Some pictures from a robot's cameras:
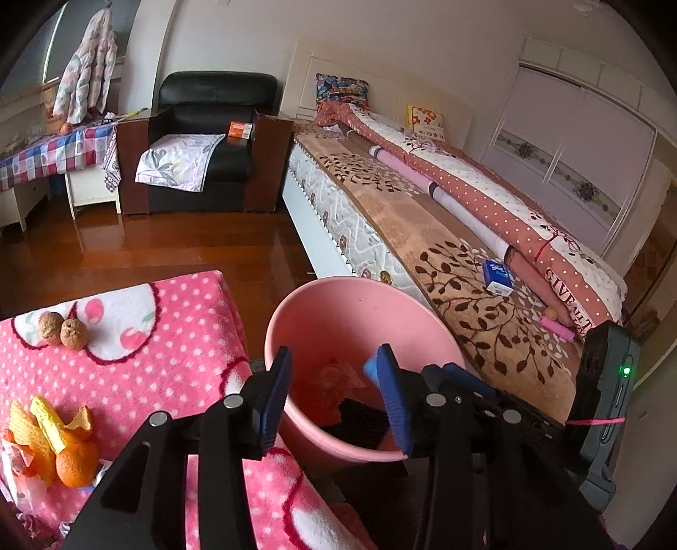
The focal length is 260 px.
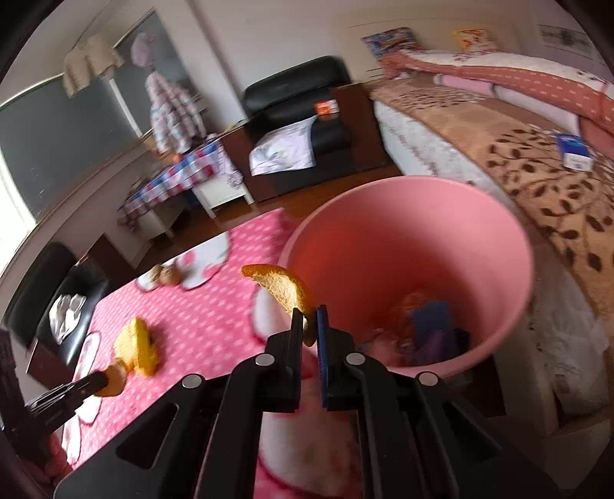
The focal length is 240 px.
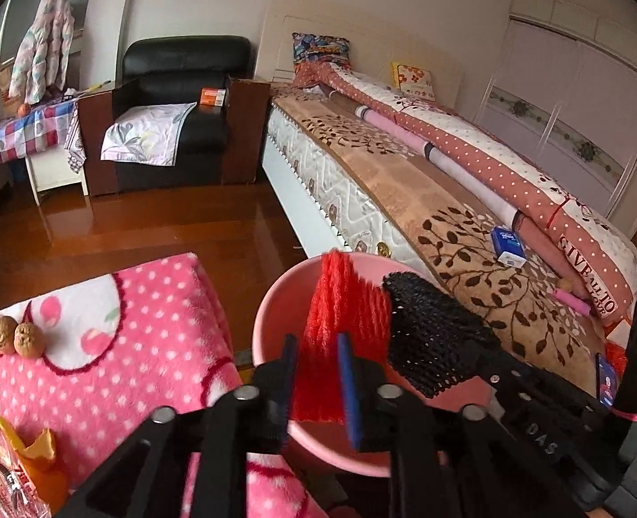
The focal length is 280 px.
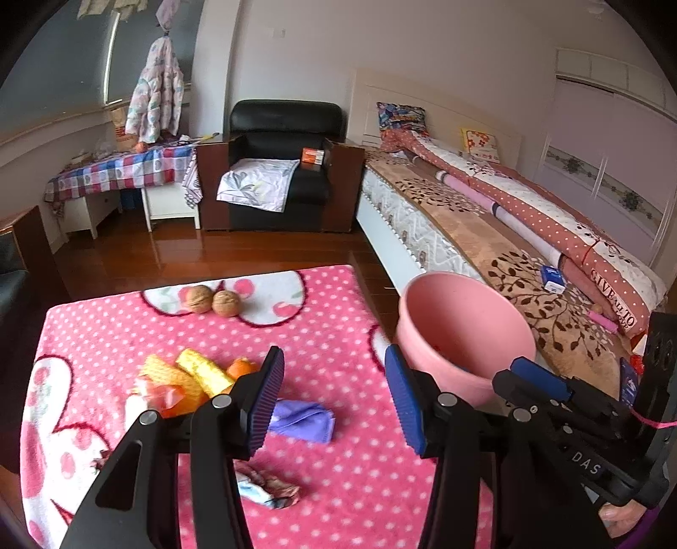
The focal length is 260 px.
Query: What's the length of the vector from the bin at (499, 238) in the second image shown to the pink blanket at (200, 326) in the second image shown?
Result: around 33.6 centimeters
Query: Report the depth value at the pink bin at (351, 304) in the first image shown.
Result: around 35.3 centimeters
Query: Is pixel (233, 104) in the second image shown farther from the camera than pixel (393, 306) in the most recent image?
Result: yes
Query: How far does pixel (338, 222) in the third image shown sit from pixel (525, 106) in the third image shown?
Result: around 266.8 centimeters
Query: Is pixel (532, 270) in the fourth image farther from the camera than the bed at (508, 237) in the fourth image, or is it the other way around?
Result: the bed at (508, 237) in the fourth image
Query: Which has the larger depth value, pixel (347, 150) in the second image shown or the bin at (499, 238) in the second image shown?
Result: pixel (347, 150) in the second image shown
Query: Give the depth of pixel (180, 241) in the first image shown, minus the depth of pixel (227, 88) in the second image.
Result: -45.9 centimeters
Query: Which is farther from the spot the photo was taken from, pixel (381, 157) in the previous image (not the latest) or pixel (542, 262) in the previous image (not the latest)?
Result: pixel (381, 157) in the previous image (not the latest)
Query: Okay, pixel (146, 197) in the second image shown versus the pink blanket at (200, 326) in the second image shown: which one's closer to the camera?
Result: the pink blanket at (200, 326) in the second image shown
